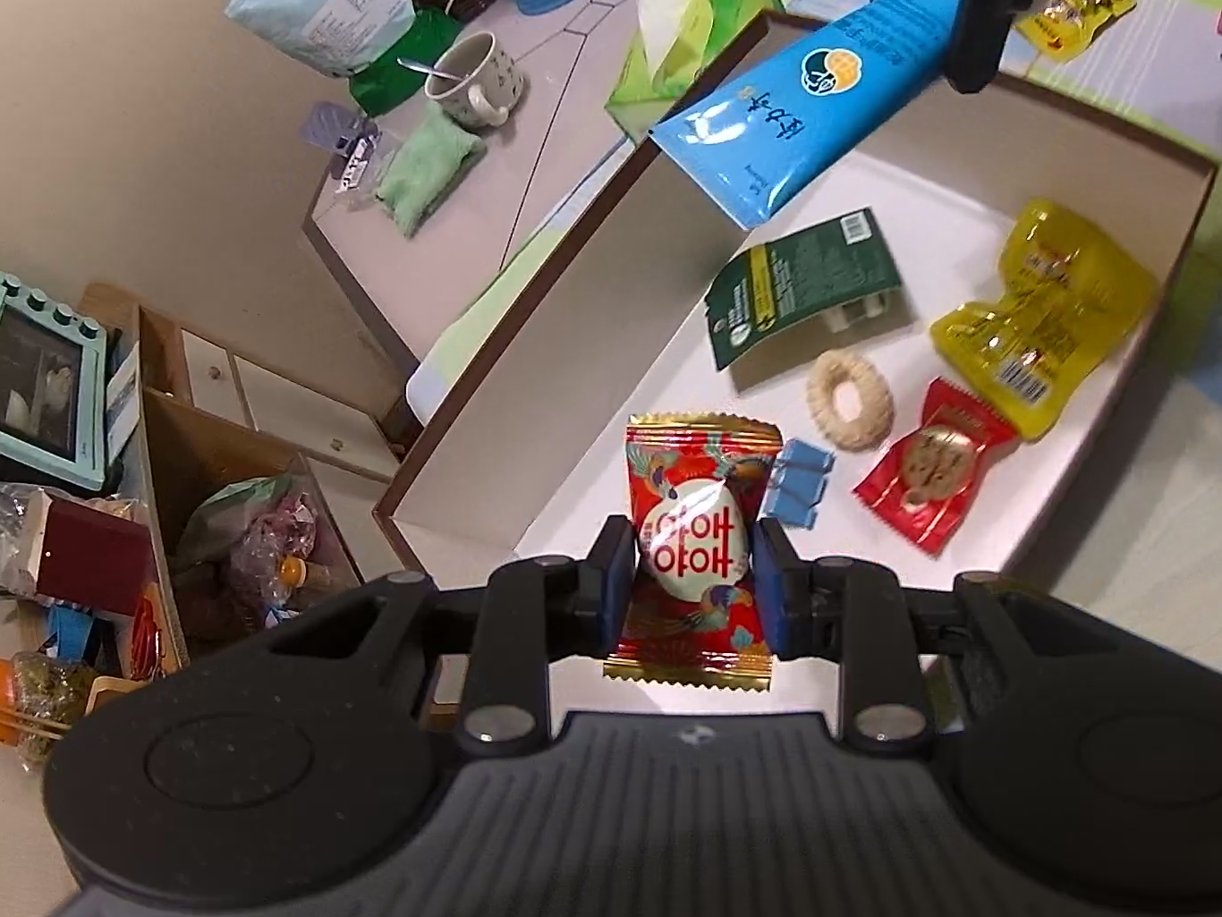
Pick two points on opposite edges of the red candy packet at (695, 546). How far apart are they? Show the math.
Physical span ~ 6.8 cm
Opposite edges: (686, 684), (704, 415)
Apparent span = sqrt((704 - 686)**2 + (684 - 415)**2) = 270 px
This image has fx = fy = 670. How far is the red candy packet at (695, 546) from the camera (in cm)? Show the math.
Depth = focal length * physical span / apparent span = 670 * 6.8 / 270 = 16.9 cm
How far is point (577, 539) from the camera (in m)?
0.391
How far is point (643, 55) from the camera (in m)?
0.431
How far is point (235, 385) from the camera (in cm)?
108.1
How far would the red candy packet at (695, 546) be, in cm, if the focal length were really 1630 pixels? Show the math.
Depth = focal length * physical span / apparent span = 1630 * 6.8 / 270 = 41.1 cm
